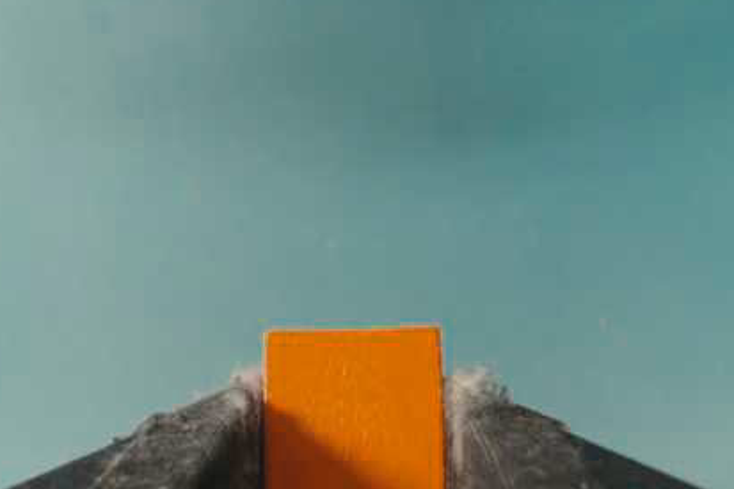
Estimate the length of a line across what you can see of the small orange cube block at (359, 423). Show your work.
Real size: about 2.2 cm
Edges: (264, 426), (446, 422)
Size in the image = sqrt((446 - 264)^2 + (426 - 422)^2) = 182 px
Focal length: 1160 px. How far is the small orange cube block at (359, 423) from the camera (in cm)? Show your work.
Distance from the camera = focal length * real size / size in the image = 1160 * 2.2 / 182 = 14.0 cm
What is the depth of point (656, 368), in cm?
32.2
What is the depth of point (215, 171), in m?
0.333
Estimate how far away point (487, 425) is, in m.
0.130
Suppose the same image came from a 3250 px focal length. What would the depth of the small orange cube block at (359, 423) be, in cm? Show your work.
Distance from the camera = focal length * real size / size in the image = 3250 * 2.2 / 182 = 39.3 cm
